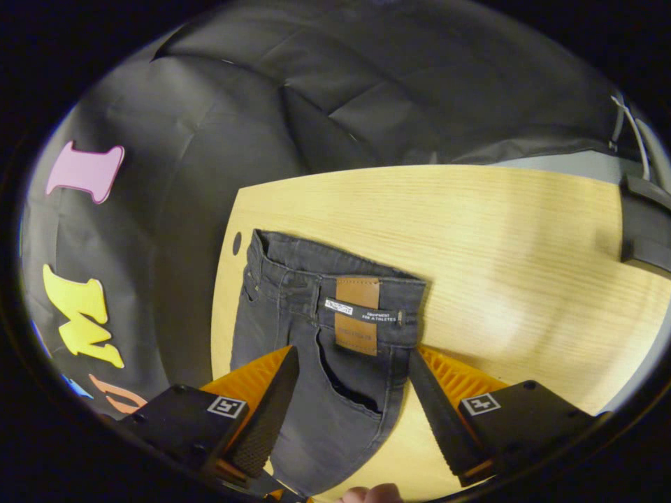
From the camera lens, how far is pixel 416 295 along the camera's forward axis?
0.14 metres

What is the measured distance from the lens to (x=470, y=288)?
124 mm

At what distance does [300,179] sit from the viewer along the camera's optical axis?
306mm

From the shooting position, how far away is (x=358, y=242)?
203 mm

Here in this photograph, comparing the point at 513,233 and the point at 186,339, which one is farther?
the point at 186,339

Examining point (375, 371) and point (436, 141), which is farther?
point (436, 141)

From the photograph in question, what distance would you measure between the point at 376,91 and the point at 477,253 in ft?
2.30

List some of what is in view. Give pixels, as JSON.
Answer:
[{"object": "black clamp-like fitting", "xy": [651, 230]}]

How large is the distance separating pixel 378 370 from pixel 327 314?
7.4 cm

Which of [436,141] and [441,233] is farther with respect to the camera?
[436,141]

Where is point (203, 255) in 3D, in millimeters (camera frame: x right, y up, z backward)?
(-369, -9, -547)

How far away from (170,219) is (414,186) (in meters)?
0.57

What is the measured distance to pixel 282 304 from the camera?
26.1 cm

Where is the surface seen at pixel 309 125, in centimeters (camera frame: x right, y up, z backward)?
(-9.1, 46.5, -62.0)

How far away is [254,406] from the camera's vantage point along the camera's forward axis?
0.227ft

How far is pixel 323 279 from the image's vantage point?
0.21 meters

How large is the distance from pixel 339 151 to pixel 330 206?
23.97 inches

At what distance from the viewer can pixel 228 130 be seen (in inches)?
18.95
